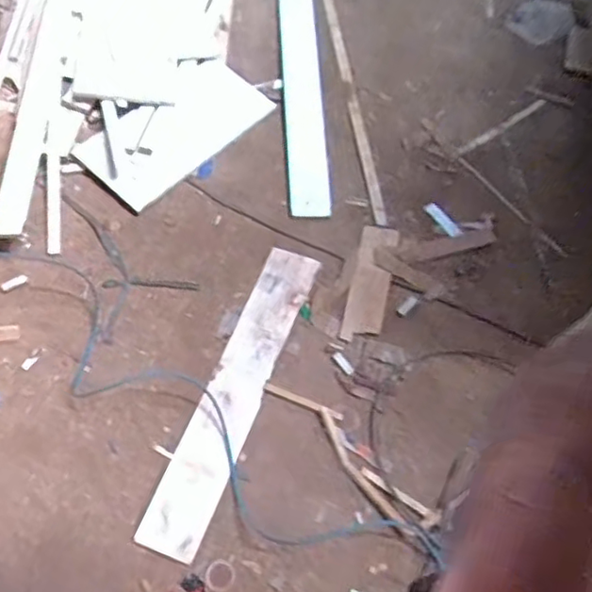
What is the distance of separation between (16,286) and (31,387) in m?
0.315

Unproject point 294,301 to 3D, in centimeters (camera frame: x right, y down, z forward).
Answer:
(-0.4, 1.5, 177.7)

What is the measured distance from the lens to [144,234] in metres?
1.913

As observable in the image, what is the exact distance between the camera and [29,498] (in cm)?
148.3

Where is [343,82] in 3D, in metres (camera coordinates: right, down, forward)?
(0.169, -0.759, 2.173)

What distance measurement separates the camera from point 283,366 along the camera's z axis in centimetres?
168.6

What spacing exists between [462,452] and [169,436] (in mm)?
754

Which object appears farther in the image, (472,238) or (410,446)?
(472,238)

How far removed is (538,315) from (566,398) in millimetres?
268

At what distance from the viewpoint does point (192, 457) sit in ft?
5.143

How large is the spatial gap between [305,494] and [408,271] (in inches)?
27.99

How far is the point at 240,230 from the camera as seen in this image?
1866mm

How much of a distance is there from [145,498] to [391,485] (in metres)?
0.609

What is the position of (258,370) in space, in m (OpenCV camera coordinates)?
(-0.101, 0.202, 1.665)

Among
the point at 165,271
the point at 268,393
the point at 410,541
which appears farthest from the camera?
the point at 165,271

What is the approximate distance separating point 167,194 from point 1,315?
595 mm

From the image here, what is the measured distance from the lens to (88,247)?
1.873 m

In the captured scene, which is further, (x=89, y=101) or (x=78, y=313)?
(x=89, y=101)

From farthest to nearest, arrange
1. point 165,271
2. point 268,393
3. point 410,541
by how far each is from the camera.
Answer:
point 165,271 > point 268,393 > point 410,541

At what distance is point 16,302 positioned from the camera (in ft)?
5.757

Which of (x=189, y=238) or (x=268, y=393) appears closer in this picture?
(x=268, y=393)

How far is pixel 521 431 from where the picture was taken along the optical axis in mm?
1586

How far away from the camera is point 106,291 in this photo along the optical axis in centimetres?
175.9
